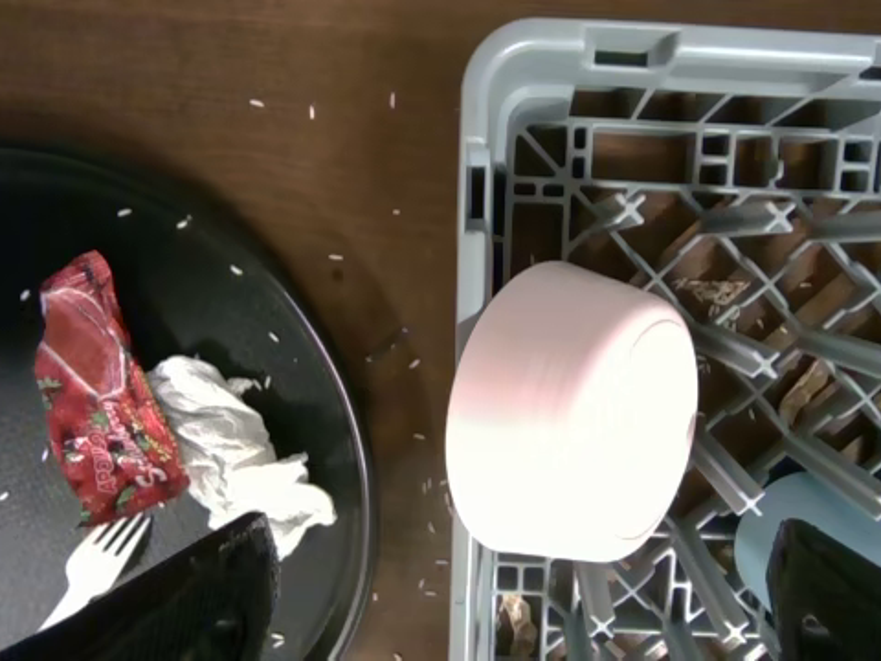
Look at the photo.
**Question:** What translation of the gripper, in its own frame, lands the fingertips on the white fork @ (98, 560) (cm)?
**Answer:** 22.5 to the left, 17.4 down and 16.3 forward

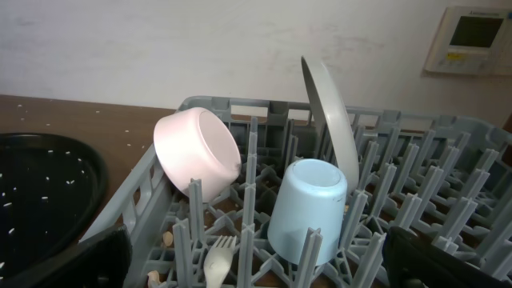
**Question:** What translation of the gripper, in its own frame, lands the fingertips on the white fork @ (219, 257) (cm)?
**Answer:** 3.3 to the left, 12.8 down and 10.6 forward

